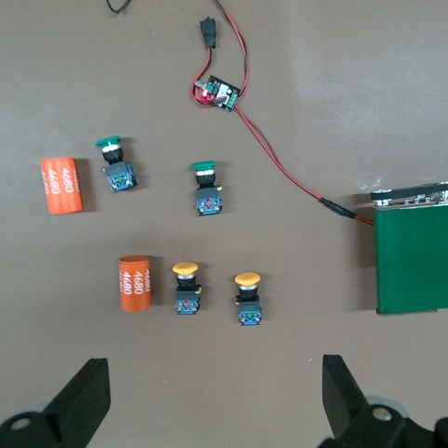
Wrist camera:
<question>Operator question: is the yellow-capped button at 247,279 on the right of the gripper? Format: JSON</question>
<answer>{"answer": true}</answer>
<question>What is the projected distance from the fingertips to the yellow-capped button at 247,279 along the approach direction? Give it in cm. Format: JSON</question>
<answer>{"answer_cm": 38.8}</answer>
